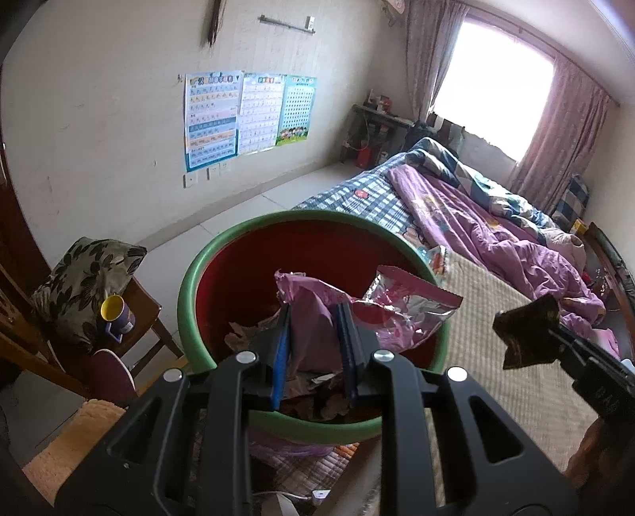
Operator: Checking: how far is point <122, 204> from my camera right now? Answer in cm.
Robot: 96.7 centimetres
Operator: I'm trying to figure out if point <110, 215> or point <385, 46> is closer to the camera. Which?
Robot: Point <110, 215>
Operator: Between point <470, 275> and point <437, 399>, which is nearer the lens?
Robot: Point <437, 399>
